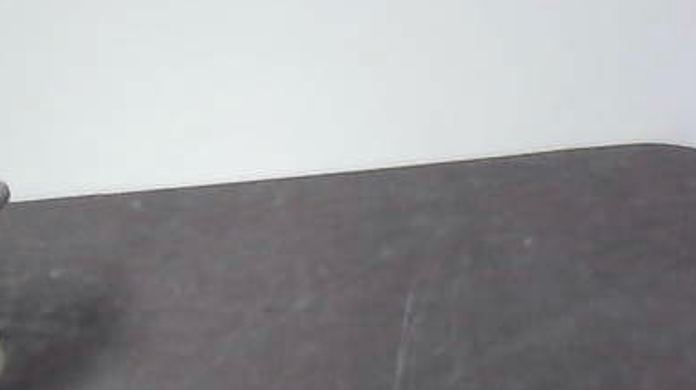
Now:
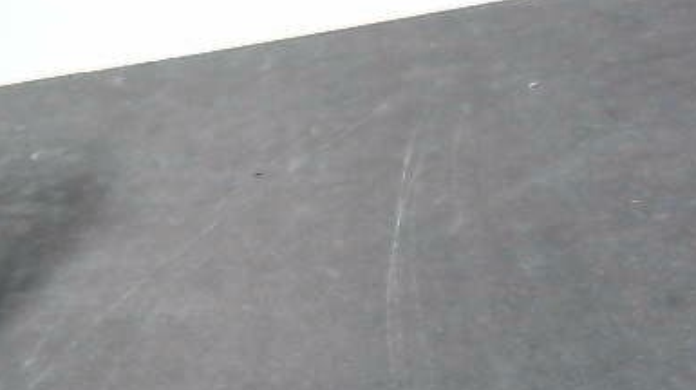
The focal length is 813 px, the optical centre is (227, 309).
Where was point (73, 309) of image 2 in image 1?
out of view
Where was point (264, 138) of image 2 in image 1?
[274, 274]
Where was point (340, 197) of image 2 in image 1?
[344, 340]
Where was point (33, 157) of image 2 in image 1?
[52, 275]
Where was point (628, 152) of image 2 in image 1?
[617, 317]
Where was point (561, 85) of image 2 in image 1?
[555, 245]
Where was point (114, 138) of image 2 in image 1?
[131, 262]
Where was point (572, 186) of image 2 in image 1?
[563, 347]
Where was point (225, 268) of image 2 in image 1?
out of view
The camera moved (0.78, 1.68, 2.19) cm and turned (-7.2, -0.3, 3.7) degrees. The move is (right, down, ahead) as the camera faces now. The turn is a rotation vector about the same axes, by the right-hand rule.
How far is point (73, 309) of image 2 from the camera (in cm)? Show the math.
Match in image 1: out of view, so can't triangulate
Depth ≈ 41.6 cm
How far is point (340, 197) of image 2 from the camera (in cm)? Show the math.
Match in image 1: (344, 340)
Lens distortion: small
Without the rotation = (344, 340) rotated by (7.2, 0.3, -3.7) degrees = (347, 230)
Shift in y = 230 − 197 = 33 px
Pixels from centre = 230 − 309 = -79 px
Depth = (focal length × move down − pixels from centre × move ahead) / shift = (813 × 1.68 − (-79) × 2.19) / 33 = (1365.84 − (-173.01)) / 33 = 1538.85 / 33 = 46.6 cm
